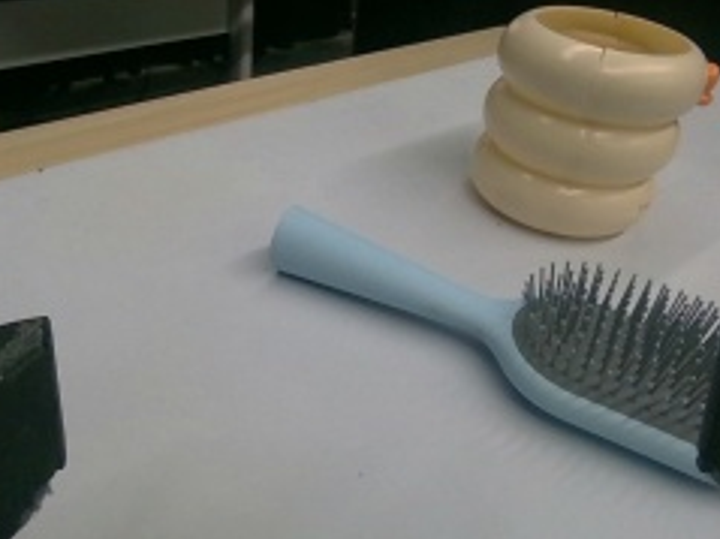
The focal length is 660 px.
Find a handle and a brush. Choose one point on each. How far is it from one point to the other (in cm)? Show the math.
Handle: at (320, 251), depth ≈ 29.0 cm
Brush: at (601, 341), depth ≈ 24.8 cm
Offset in the image plane ≈ 11.3 cm
Depth offset = 29.0 - 24.8 = 4.2 cm
Distance = √(offset in the image plane² + depth offset²) = √(11.3² + 4.2²) = 12.1 cm
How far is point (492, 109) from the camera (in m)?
0.35
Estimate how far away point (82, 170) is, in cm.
36.4
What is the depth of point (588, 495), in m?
0.23
